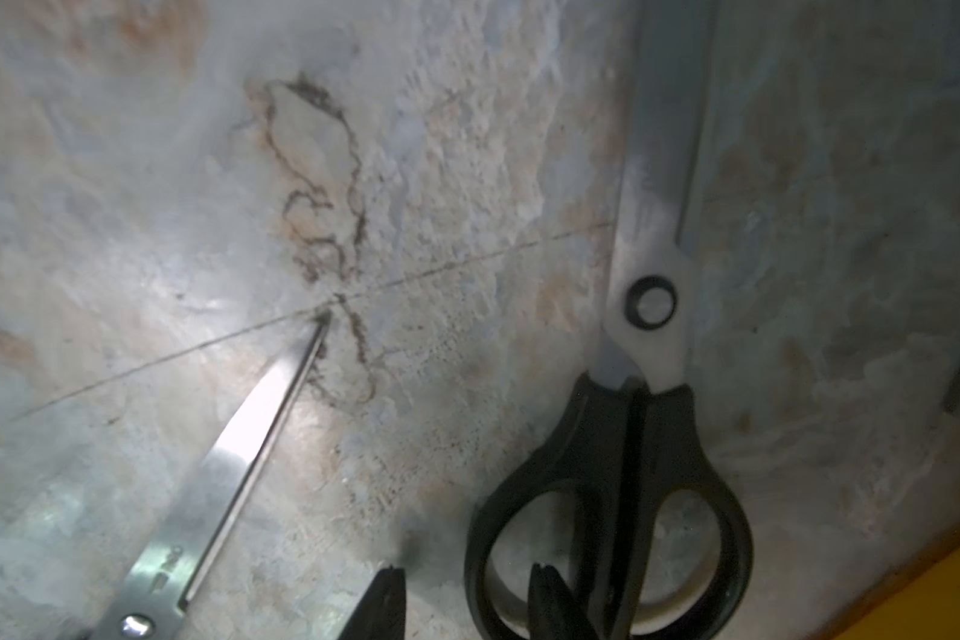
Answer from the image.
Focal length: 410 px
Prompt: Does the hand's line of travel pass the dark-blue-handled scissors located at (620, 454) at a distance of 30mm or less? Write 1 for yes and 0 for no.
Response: 0

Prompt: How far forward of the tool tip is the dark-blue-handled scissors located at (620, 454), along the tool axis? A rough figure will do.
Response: 10mm

